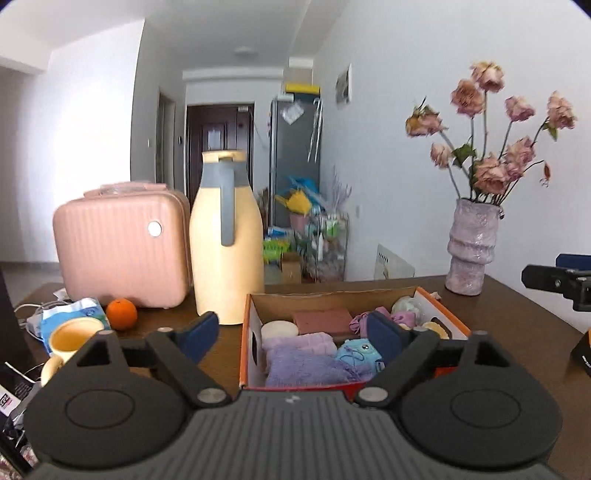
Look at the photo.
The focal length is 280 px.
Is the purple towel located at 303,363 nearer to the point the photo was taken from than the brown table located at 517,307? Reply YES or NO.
YES.
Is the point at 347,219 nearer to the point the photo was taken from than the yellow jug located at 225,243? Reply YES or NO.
NO.
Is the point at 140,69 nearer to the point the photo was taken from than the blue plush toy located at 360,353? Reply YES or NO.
NO.
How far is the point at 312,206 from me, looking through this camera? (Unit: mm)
2578 mm.
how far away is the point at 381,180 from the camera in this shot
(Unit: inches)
62.4 in.
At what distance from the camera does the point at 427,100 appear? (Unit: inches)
40.3 in.
